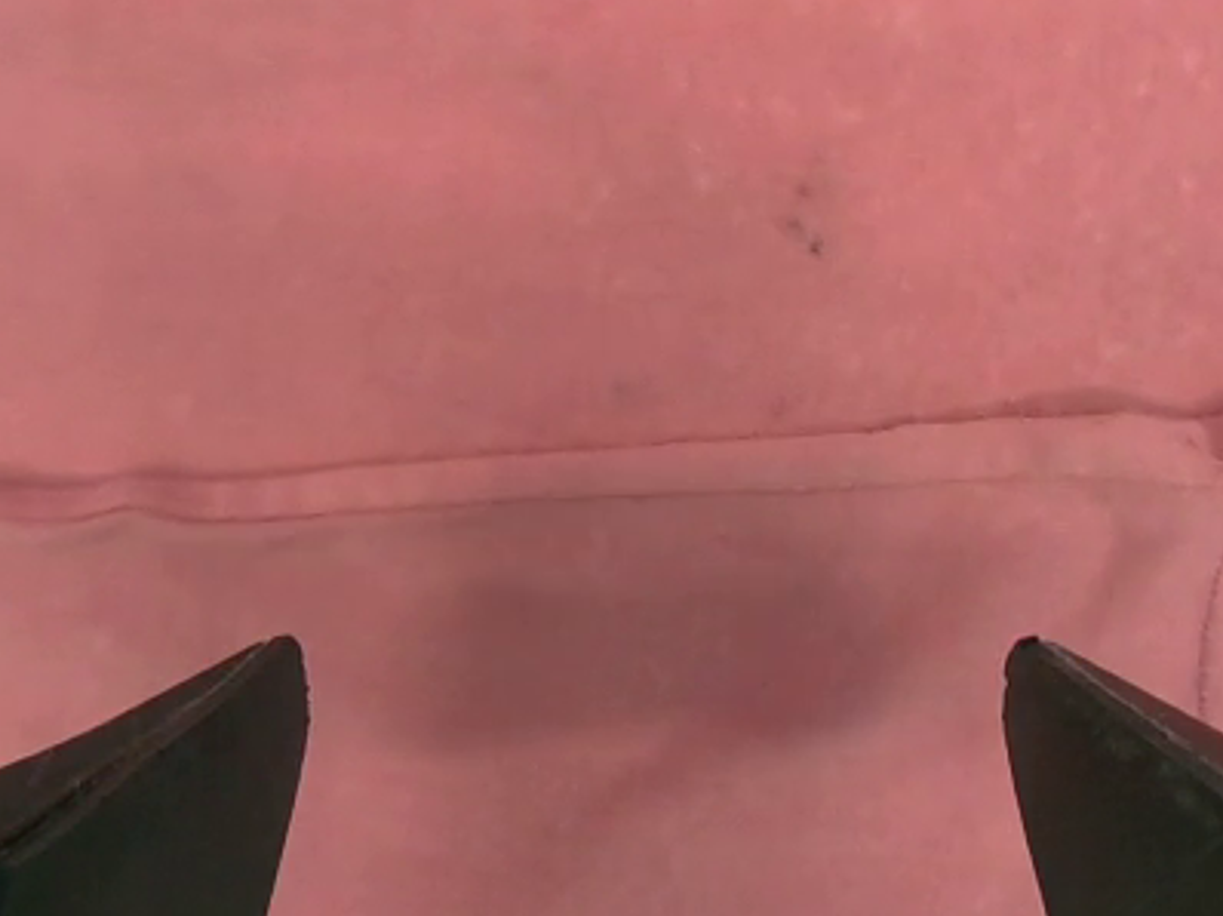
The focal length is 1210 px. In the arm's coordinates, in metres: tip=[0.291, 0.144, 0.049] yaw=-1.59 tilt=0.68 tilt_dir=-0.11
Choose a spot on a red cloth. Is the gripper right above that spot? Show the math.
Red cloth: pixel (662, 262)
Going straight down, the gripper lands at: (637, 592)
Error right in the image ~ 0.004 m
Error up in the image ~ 0.050 m
Image right, in the arm's axes = (cos(yaw), sin(yaw)) = (cos(-1.59), sin(-1.59)) = (-0.019, -1.000)
Image up, in the arm's axes = (-sin(yaw), cos(yaw)) = (1.000, -0.019)
Move = error right * image right + error up * image up = 0.004 * (-0.019, -1.000) + 0.050 * (1.000, -0.019) = (0.050, -0.005) m
Target = tip + move = (0.291, 0.144) + (0.050, -0.005) = (0.341, 0.139) m
Length of the move = sqrt(0.050**2 + (-0.005)**2) = 0.050 m
Lined up (within 0.02 m)? 0.050 >= 0.02, so no
